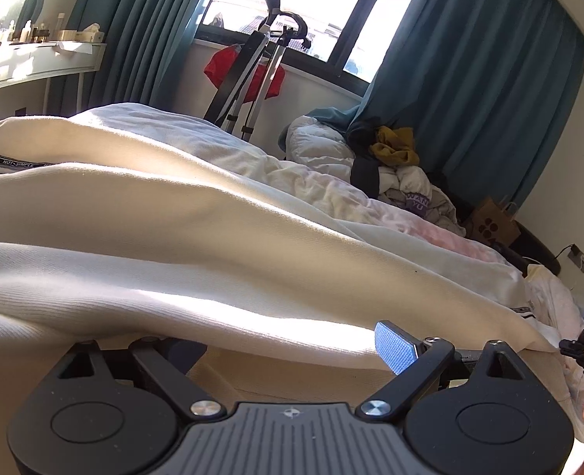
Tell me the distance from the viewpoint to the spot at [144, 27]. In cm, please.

108cm

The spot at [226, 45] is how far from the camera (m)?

1.28m

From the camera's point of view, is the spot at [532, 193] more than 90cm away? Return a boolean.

true

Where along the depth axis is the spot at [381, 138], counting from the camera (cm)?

121cm

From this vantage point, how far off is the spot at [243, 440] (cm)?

5cm

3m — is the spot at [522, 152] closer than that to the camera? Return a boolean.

true

